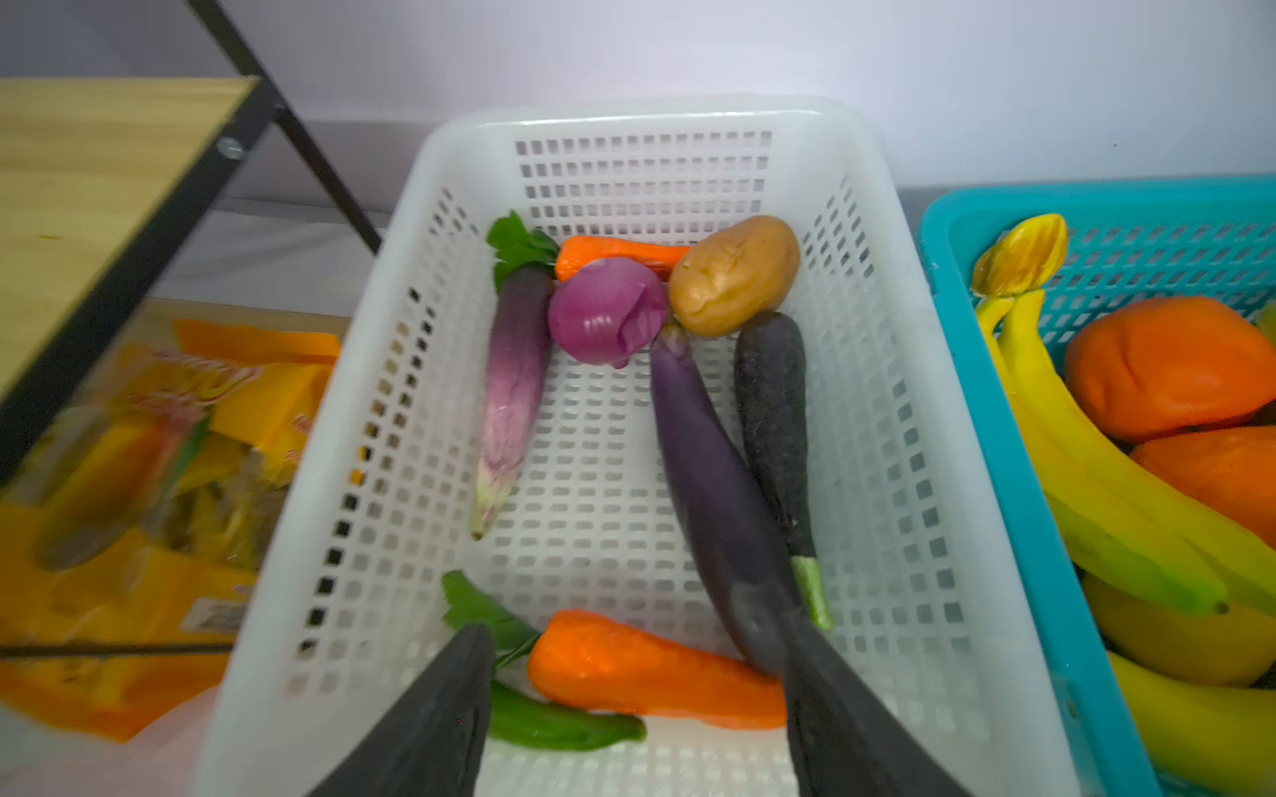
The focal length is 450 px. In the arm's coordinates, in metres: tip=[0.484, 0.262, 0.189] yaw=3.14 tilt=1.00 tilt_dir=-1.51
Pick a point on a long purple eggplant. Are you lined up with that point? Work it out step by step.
Long purple eggplant: at (720, 505)
Spot straight below the gripper: (651, 655)
Offset right in the picture: about 0.036 m
Offset up in the picture: about 0.059 m
Picture right, in the arm's axes = (cos(yaw), sin(yaw)) = (cos(3.14), sin(3.14)) = (-1.000, 0.002)
Picture up, in the arm's axes = (-sin(yaw), cos(yaw)) = (-0.002, -1.000)
Move = offset right * picture right + offset up * picture up = 0.036 * (-1.000, 0.002) + 0.059 * (-0.002, -1.000) = (-0.036, -0.059) m
New position = tip + move = (0.484, 0.262) + (-0.036, -0.059) = (0.448, 0.203) m
Length of the move = sqrt((-0.036)^2 + (-0.059)^2) = 0.069 m
Lined up (within 0.02 m)? 0.069 >= 0.02, so no
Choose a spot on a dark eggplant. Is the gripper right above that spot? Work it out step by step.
Dark eggplant: at (768, 350)
Spot straight below the gripper: (651, 655)
Offset right in the picture: about 0.073 m
Offset up in the picture: about 0.143 m
Picture right, in the arm's axes = (cos(yaw), sin(yaw)) = (cos(3.14), sin(3.14)) = (-1.000, 0.002)
Picture up, in the arm's axes = (-sin(yaw), cos(yaw)) = (-0.002, -1.000)
Move = offset right * picture right + offset up * picture up = 0.073 * (-1.000, 0.002) + 0.143 * (-0.002, -1.000) = (-0.073, -0.143) m
New position = tip + move = (0.484, 0.262) + (-0.073, -0.143) = (0.411, 0.119) m
Length of the move = sqrt((-0.073)^2 + (-0.143)^2) = 0.161 m
Lined up (within 0.02 m)? 0.161 >= 0.02, so no
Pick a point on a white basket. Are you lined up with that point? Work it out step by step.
White basket: at (658, 173)
Spot straight below the gripper: (651, 655)
Offset right in the picture: about 0.015 m
Offset up in the picture: about 0.259 m
Picture right, in the arm's axes = (cos(yaw), sin(yaw)) = (cos(3.14), sin(3.14)) = (-1.000, 0.002)
Picture up, in the arm's axes = (-sin(yaw), cos(yaw)) = (-0.002, -1.000)
Move = offset right * picture right + offset up * picture up = 0.015 * (-1.000, 0.002) + 0.259 * (-0.002, -1.000) = (-0.016, -0.259) m
New position = tip + move = (0.484, 0.262) + (-0.016, -0.259) = (0.468, 0.003) m
Length of the move = sqrt((-0.016)^2 + (-0.259)^2) = 0.259 m
Lined up (within 0.02 m)? 0.259 >= 0.02, so no
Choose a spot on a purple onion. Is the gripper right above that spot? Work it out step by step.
Purple onion: at (609, 308)
Spot straight below the gripper: (651, 655)
Offset right in the picture: about -0.017 m
Offset up in the picture: about 0.160 m
Picture right, in the arm's axes = (cos(yaw), sin(yaw)) = (cos(3.14), sin(3.14)) = (-1.000, 0.002)
Picture up, in the arm's axes = (-sin(yaw), cos(yaw)) = (-0.002, -1.000)
Move = offset right * picture right + offset up * picture up = -0.017 * (-1.000, 0.002) + 0.160 * (-0.002, -1.000) = (0.017, -0.160) m
New position = tip + move = (0.484, 0.262) + (0.017, -0.160) = (0.501, 0.102) m
Length of the move = sqrt(0.017^2 + (-0.160)^2) = 0.161 m
Lined up (within 0.02 m)? 0.161 >= 0.02, so no
